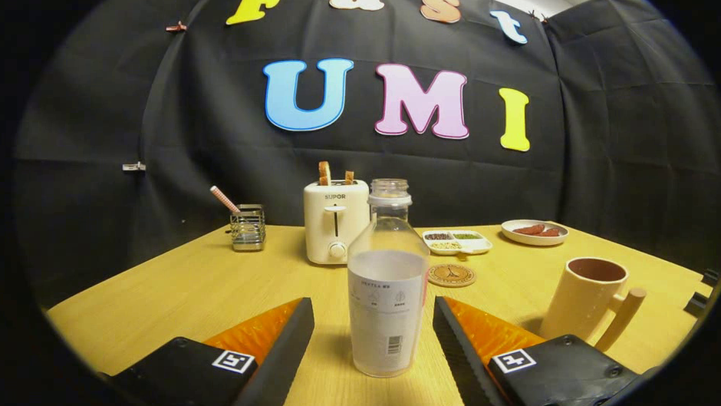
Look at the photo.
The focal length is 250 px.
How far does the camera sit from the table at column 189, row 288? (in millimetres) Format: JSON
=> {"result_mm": 299}
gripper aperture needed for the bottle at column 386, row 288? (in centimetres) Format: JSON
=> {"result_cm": 5.6}
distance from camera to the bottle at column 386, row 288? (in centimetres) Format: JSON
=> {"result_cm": 15.5}
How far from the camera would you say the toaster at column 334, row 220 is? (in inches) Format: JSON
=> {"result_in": 16.7}
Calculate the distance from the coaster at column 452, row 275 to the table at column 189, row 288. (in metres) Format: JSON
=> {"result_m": 0.454}
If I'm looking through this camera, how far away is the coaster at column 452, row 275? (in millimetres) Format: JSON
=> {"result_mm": 408}
